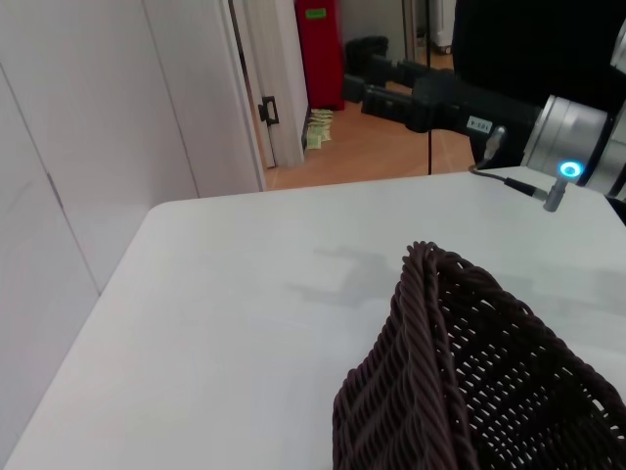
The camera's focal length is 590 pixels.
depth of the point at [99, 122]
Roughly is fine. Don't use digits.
Seven hundred fourteen millimetres.
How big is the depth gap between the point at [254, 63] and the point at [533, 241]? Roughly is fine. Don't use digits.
One thousand five hundred ninety-eight millimetres.
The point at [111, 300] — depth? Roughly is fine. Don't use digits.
Six hundred ninety millimetres.
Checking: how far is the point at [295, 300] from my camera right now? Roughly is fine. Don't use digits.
Six hundred thirty-six millimetres.
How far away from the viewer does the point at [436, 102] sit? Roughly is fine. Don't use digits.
Four hundred fifty-two millimetres.
